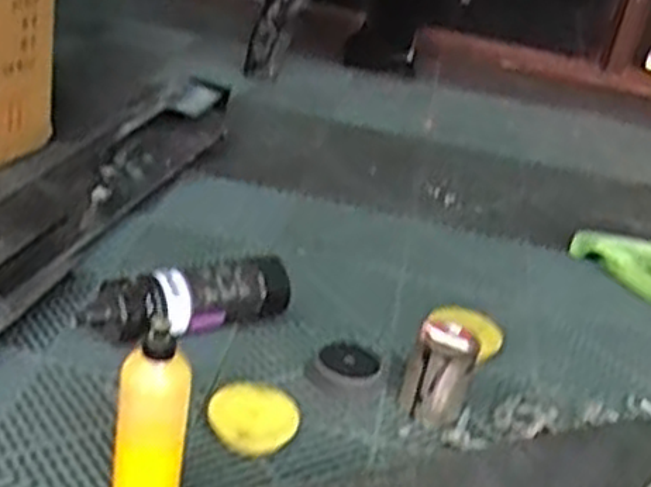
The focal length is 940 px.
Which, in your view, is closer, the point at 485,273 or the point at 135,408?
the point at 135,408

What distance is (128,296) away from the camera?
1112mm

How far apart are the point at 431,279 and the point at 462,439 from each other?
0.367m

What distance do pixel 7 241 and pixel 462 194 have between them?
0.820m

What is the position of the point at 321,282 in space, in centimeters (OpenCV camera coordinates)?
(-0.5, 5.6, 134.4)

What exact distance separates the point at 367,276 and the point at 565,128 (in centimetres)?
100.6

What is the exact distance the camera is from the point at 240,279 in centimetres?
117.7

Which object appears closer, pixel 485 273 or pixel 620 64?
pixel 485 273

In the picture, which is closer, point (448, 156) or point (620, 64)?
point (448, 156)

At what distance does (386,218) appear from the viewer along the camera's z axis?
1.581 meters

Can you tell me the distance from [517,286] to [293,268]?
336 mm

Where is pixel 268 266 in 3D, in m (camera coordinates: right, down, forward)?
(-0.073, 0.030, 1.194)

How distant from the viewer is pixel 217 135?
64.36 inches

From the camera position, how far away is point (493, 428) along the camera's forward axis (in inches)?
43.18

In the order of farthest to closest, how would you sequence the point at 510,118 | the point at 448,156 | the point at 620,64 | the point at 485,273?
the point at 620,64, the point at 510,118, the point at 448,156, the point at 485,273

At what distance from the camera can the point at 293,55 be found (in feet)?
7.032

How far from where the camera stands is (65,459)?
0.951 metres

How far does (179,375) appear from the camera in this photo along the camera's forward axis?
842 mm

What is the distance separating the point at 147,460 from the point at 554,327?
65.0cm

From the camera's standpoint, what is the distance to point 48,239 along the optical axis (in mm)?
1262

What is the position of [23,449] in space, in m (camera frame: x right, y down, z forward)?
(-0.314, 0.214, 0.953)

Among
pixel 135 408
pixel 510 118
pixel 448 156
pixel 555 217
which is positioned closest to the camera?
pixel 135 408

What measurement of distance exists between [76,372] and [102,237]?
0.332m
